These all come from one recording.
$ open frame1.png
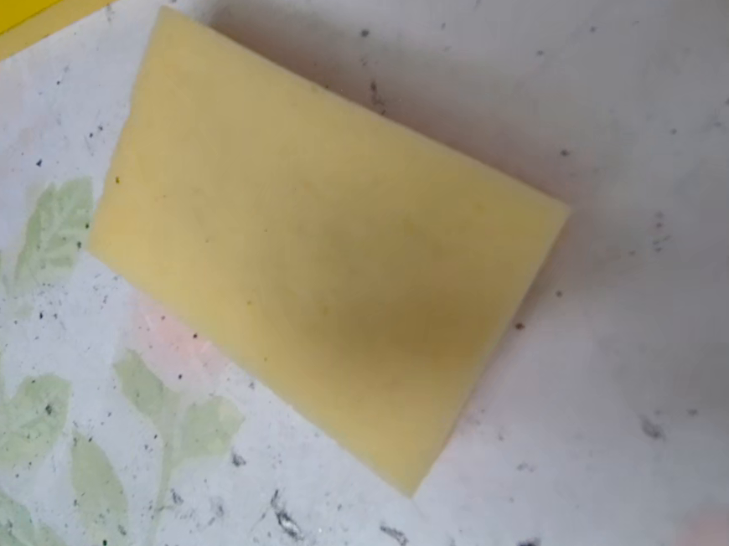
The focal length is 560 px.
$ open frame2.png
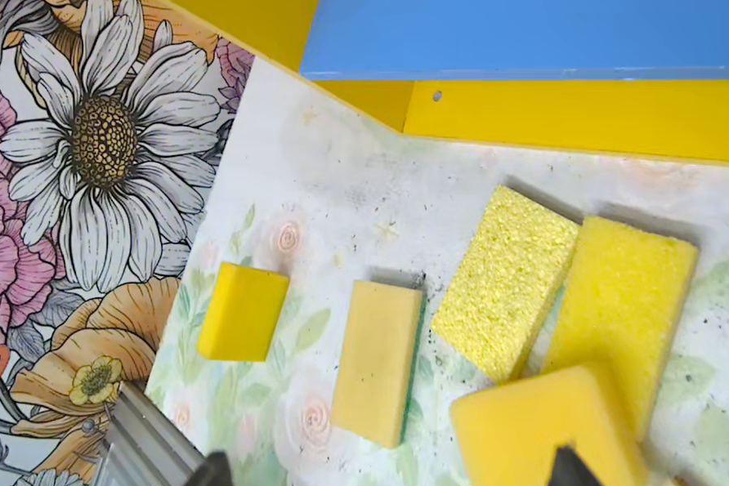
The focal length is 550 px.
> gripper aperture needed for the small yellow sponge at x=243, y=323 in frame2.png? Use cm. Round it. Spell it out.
seven centimetres
